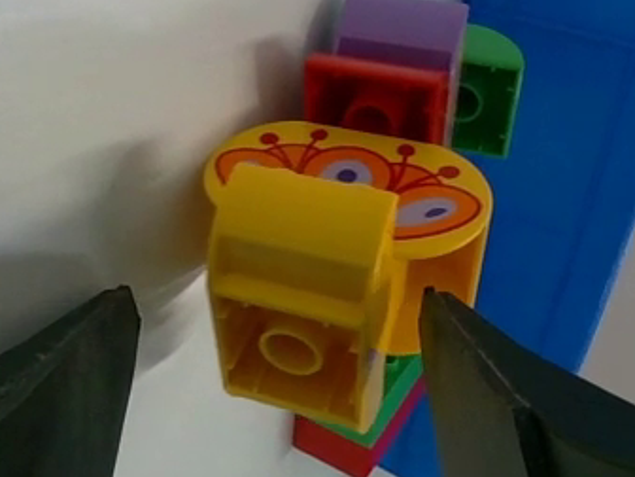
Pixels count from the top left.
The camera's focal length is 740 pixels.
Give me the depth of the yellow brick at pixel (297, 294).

About 0.136 m

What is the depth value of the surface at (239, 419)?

About 0.235 m

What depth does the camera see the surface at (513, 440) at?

About 0.084 m

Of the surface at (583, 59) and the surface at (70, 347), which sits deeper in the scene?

The surface at (583, 59)

